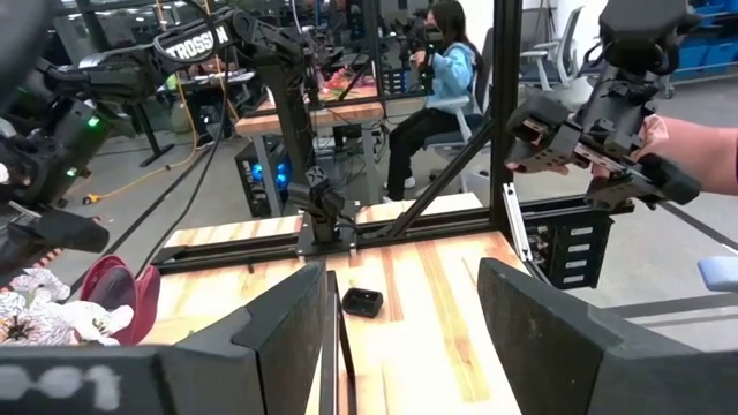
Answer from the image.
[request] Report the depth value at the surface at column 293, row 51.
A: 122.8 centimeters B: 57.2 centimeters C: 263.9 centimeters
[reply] B
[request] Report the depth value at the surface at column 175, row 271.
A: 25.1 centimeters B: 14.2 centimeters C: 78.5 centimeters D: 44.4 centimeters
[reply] C
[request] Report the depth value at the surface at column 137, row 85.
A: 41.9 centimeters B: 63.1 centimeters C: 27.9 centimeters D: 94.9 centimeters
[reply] A
